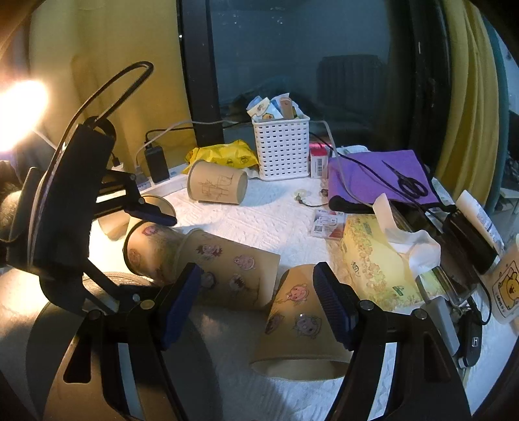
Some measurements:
Determine the physical width of the white basket. Give it in centimetres. Tell me briefly.
The white basket: about 9.5 cm.
What depth would a depth sensor at the camera report for the white basket? Give it in centimetres. Tell me briefly.
Depth: 33.3 cm.
